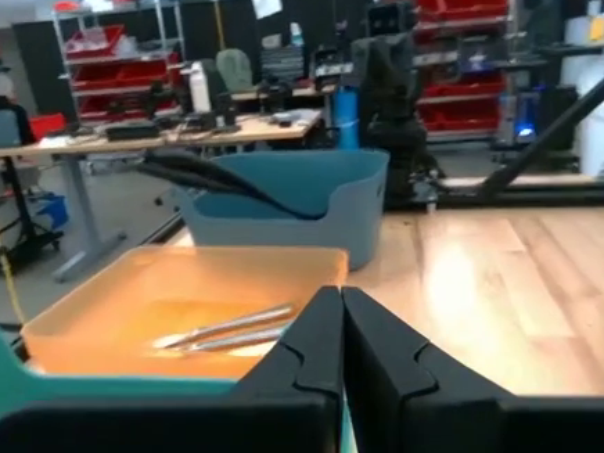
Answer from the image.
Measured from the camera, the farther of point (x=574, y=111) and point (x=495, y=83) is point (x=495, y=83).
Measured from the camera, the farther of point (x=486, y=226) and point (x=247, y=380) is point (x=486, y=226).
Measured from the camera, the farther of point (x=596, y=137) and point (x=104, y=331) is point (x=596, y=137).
